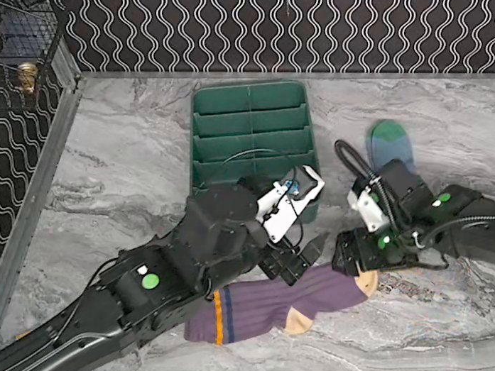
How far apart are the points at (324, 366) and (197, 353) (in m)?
0.204
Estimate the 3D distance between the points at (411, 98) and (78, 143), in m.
0.731
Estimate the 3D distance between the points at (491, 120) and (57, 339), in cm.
95.6
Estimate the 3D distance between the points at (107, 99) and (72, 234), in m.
0.330
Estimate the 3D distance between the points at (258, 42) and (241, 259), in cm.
70.4
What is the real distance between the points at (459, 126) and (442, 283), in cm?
36.5
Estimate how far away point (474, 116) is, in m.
1.163
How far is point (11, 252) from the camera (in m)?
1.008
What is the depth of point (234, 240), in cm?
53.4
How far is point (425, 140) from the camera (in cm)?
111.9
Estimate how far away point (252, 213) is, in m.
0.536
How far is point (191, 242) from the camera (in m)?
0.526
